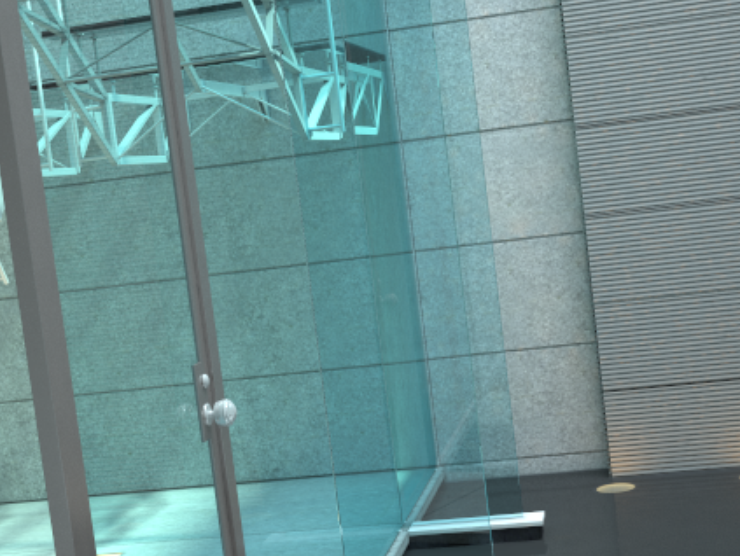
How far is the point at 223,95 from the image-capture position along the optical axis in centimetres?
323

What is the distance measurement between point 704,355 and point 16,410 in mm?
2629

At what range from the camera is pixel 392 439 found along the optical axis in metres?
3.87

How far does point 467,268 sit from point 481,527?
43.7 inches

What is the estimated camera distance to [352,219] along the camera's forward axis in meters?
3.84

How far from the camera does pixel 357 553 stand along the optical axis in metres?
3.91

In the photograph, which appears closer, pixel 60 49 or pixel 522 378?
pixel 60 49

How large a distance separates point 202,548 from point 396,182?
1346mm

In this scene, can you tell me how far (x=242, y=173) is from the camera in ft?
10.9

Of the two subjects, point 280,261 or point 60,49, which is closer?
point 60,49

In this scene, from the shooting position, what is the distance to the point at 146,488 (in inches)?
97.3

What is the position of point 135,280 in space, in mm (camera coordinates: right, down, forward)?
(-385, 5, 2539)

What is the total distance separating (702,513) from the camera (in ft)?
15.9

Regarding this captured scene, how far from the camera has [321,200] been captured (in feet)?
12.6

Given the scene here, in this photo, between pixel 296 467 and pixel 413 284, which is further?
pixel 413 284

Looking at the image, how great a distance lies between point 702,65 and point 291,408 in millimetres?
2455

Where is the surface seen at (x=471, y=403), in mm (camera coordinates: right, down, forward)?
(250, 310, 3833)

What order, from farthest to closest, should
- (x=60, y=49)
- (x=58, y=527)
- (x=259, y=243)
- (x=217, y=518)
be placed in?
(x=259, y=243)
(x=217, y=518)
(x=60, y=49)
(x=58, y=527)

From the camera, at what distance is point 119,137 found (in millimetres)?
2545

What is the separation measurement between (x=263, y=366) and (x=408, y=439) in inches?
26.7

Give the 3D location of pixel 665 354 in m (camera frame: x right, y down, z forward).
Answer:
(1.03, 0.27, 5.45)

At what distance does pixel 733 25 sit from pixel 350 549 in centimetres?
245

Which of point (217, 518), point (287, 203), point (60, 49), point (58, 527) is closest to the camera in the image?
point (58, 527)
